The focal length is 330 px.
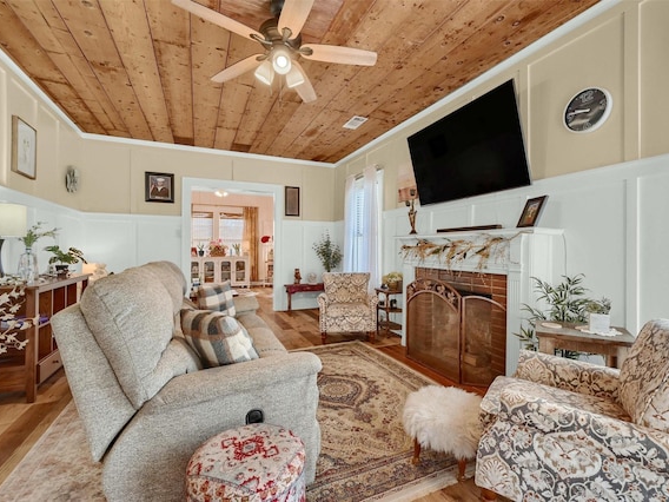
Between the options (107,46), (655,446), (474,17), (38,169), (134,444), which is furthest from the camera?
(38,169)

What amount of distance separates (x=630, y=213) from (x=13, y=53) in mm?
4861

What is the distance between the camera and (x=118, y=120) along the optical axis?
172 inches

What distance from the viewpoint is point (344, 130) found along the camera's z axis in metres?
4.51

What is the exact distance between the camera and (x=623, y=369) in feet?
4.91

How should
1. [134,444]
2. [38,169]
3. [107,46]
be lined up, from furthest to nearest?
[38,169]
[107,46]
[134,444]

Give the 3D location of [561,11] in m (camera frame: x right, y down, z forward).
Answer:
(1.55, -1.63, 2.15)

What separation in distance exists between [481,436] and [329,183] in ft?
17.9

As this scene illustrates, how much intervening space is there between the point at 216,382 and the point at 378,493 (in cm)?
96

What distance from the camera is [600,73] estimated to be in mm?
2134

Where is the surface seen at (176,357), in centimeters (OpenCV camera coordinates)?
(-71, 48, 151)

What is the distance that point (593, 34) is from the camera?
2.16 metres

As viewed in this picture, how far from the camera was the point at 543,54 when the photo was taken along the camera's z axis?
97.2 inches

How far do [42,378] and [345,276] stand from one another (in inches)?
122

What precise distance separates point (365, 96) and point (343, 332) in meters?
2.86

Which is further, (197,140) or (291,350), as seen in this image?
(197,140)

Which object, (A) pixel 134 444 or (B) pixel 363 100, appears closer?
(A) pixel 134 444

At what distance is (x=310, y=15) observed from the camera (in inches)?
88.7

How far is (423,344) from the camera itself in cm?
334

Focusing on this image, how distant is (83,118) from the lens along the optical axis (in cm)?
432

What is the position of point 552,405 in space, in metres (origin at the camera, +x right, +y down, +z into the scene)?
(0.86, 0.61, 1.25)

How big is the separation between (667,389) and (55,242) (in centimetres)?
531

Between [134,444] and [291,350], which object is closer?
[134,444]
